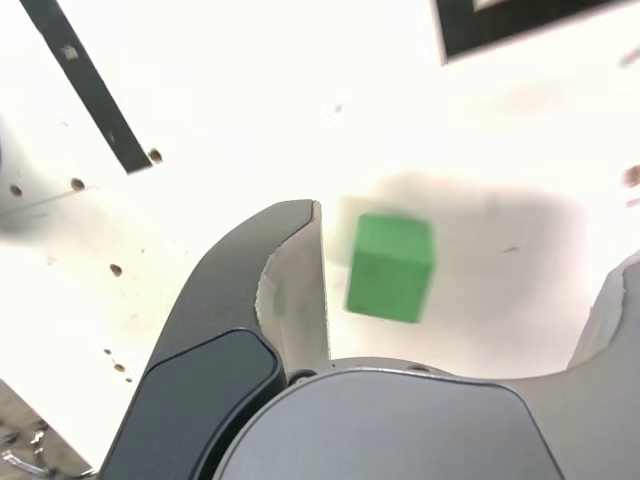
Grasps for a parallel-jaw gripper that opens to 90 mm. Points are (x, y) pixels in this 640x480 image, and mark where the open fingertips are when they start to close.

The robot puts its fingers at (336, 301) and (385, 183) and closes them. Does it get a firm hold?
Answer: Yes

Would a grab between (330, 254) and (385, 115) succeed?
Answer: No

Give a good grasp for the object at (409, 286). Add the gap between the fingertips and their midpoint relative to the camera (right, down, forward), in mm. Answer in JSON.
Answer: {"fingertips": [[334, 246], [443, 266]], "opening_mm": 63, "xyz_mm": [41, 9, 223]}

